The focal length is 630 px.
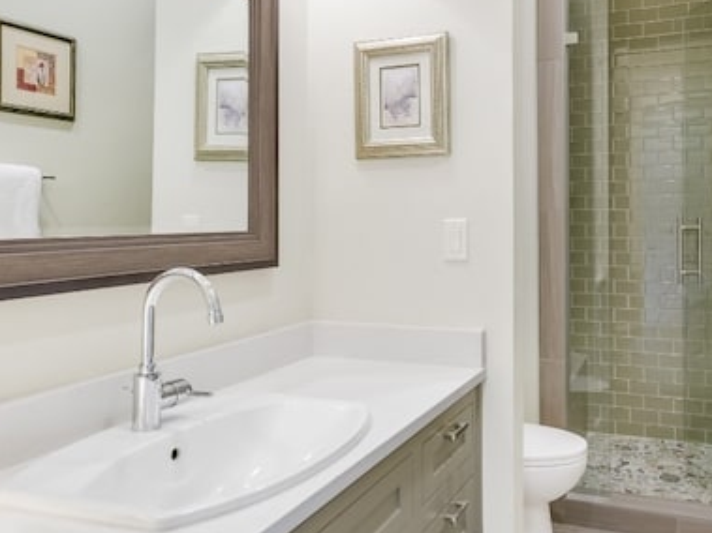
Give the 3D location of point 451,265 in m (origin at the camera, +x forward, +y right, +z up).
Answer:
(1.70, 0.26, 0.00)

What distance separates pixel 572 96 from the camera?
8.45ft

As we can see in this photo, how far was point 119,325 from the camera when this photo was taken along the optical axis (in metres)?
1.32

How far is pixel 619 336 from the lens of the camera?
3.06 metres

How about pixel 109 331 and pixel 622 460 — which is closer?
pixel 109 331

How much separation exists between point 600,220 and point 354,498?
2.22m

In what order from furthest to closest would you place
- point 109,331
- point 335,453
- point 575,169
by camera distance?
point 575,169 → point 109,331 → point 335,453

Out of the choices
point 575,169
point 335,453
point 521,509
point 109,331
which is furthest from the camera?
point 575,169

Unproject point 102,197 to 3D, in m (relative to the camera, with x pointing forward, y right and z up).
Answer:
(1.29, -0.48, 0.13)

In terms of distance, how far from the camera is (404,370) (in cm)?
167

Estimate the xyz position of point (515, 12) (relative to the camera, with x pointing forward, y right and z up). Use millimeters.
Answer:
(1600, 424, 678)

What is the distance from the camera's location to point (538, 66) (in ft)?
7.84

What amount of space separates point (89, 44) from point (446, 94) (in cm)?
84

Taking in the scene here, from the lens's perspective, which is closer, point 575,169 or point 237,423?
point 237,423

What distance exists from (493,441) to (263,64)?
45.7 inches

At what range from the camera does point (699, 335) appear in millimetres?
2937

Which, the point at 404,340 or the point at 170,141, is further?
the point at 404,340

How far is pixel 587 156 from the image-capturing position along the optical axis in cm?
277

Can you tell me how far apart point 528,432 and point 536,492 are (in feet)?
0.95

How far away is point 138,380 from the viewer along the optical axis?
47.6 inches

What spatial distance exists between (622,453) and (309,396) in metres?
2.13

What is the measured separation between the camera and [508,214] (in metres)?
1.62

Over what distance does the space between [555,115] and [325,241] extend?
114 cm
